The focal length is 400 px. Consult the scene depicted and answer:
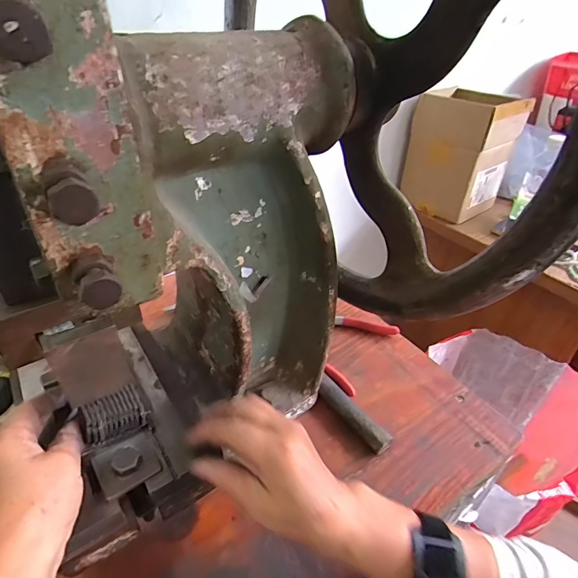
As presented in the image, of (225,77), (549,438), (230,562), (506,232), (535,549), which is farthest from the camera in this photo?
(549,438)

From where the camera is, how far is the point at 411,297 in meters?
0.344

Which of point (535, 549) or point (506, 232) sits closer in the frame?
point (506, 232)

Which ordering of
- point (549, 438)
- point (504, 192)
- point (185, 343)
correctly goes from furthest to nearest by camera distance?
point (504, 192)
point (549, 438)
point (185, 343)

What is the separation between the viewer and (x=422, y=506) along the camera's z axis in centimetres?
36.6

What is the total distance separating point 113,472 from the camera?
284 mm

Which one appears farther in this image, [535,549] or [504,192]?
[504,192]

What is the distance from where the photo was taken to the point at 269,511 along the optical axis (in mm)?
257

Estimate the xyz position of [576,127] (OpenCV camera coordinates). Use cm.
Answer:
(15.3, -8.6, 21.0)

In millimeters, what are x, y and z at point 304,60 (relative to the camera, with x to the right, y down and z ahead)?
(11, -155, 269)

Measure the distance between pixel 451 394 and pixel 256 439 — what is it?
30.3 cm

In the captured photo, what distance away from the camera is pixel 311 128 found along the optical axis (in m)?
0.294

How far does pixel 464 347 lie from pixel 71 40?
0.768m

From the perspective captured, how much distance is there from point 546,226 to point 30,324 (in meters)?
0.314

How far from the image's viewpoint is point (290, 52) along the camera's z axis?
0.869 ft

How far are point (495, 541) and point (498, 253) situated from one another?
0.673ft

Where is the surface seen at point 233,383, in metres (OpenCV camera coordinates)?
(-0.049, 0.084, 0.349)

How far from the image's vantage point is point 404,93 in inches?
11.63

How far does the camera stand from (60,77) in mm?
152

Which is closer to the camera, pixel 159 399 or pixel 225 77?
pixel 225 77

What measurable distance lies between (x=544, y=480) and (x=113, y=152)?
0.851 metres

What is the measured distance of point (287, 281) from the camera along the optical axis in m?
0.408

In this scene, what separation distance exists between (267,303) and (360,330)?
19.6cm
